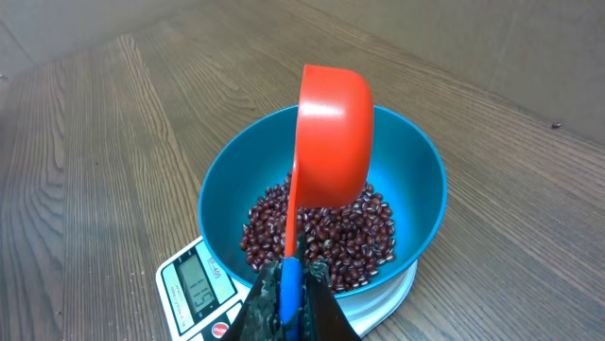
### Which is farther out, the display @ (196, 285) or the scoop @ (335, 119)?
The display

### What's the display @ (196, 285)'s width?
Approximately 23 mm

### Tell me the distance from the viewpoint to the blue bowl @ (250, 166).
Approximately 271 mm

